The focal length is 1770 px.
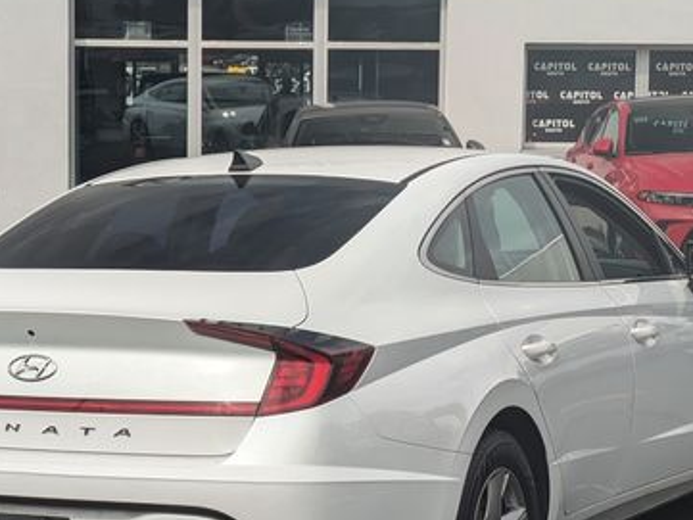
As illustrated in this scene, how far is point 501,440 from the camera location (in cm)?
522

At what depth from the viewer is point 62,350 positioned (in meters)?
4.77

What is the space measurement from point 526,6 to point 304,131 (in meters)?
4.85

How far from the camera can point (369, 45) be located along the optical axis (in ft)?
63.5

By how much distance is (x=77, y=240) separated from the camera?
18.0ft

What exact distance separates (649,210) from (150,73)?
6611 millimetres

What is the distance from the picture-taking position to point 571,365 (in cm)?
568

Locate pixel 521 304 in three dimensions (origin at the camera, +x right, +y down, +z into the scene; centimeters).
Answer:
(55, 14, 559)

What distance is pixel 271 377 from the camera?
460cm

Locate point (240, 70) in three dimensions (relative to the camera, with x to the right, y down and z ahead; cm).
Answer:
(-115, -207, 1931)

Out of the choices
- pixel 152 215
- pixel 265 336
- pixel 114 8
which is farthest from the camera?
pixel 114 8

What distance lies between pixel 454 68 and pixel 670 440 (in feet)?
43.2

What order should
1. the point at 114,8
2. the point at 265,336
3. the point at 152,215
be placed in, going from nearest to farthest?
the point at 265,336
the point at 152,215
the point at 114,8

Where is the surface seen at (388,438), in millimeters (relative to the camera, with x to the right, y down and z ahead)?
(113, 478, 4735)

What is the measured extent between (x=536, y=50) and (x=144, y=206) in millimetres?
14209

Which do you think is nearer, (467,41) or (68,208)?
(68,208)

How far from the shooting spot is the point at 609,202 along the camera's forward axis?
22.1 feet

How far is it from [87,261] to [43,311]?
50cm

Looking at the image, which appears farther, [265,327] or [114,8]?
[114,8]

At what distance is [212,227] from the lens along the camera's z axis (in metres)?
5.39

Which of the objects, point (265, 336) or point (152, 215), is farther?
point (152, 215)

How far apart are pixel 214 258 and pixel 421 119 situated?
10.4 m

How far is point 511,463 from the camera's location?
5269 mm
